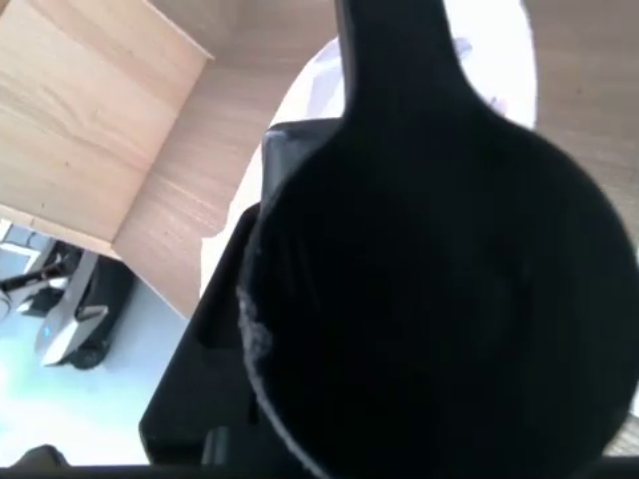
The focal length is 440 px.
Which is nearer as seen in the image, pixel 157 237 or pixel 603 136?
pixel 603 136

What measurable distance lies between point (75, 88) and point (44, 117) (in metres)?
0.05

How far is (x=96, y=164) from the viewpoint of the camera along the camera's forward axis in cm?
59.2

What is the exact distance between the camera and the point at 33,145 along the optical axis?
0.53 meters

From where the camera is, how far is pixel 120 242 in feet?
2.05

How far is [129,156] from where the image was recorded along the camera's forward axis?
2.030 feet

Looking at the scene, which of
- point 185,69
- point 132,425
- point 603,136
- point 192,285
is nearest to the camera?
point 603,136

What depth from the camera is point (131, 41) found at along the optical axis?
22.23 inches

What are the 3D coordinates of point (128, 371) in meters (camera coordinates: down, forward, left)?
(0.485, 1.560, 0.700)

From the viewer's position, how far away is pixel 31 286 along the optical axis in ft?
5.21

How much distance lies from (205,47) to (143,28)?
0.290 feet

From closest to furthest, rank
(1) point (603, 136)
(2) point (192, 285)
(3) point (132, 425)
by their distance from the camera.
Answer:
(1) point (603, 136) < (2) point (192, 285) < (3) point (132, 425)

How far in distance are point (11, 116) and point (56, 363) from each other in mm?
1360

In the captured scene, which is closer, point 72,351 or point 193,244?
point 193,244

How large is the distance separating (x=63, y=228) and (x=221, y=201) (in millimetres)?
249

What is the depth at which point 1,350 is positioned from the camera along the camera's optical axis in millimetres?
2119

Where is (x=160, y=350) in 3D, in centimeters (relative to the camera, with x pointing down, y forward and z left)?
(39.4, 151.7, 56.4)

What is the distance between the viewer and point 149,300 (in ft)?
5.43

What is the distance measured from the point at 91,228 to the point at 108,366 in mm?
1224

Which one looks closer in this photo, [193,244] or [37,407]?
[193,244]

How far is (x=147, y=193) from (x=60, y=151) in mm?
125

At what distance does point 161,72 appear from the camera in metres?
0.61

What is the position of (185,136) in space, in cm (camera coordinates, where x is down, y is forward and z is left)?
(-15.1, 62.7, 19.6)
